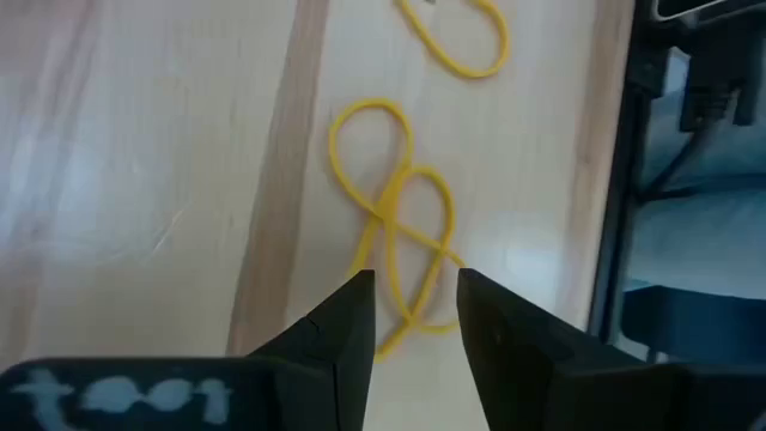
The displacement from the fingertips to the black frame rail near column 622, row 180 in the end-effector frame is 10 cm to the right, 1 cm up and 7 cm forward.
